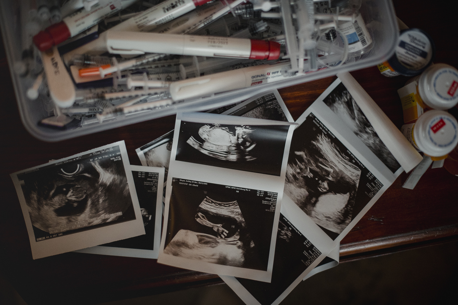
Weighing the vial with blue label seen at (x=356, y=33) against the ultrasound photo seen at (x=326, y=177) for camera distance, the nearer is the vial with blue label.
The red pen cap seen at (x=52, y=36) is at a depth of 23 cm.
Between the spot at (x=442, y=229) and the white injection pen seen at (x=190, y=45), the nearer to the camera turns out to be the white injection pen seen at (x=190, y=45).
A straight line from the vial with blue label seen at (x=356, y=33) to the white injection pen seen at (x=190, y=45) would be 16 cm long.
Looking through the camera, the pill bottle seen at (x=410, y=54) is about 29 cm away.
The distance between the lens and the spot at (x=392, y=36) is 25 cm.
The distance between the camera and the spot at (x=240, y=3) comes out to 26 cm.
